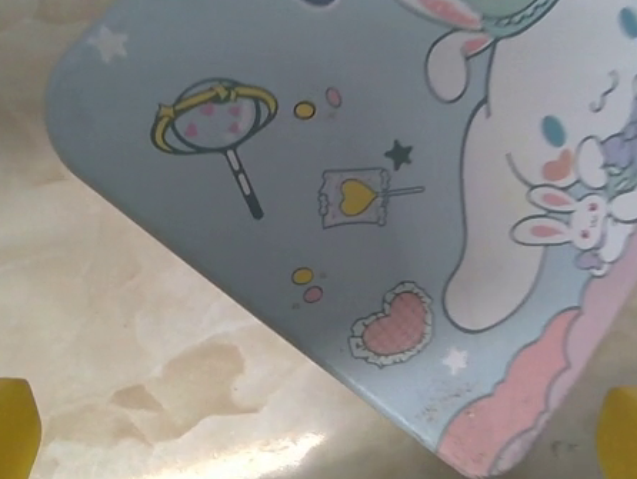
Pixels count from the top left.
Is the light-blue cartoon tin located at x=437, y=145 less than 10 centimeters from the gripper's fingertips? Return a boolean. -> True
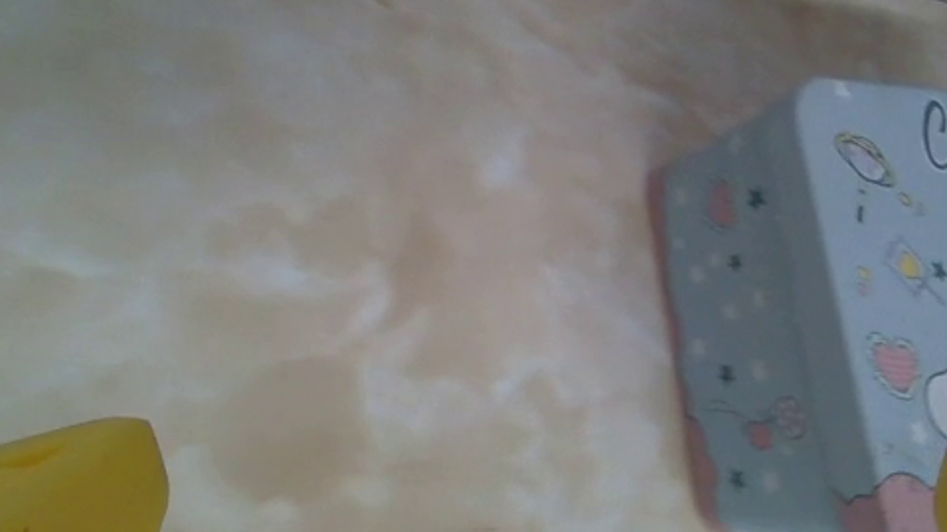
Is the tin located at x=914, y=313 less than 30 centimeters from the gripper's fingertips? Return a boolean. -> True
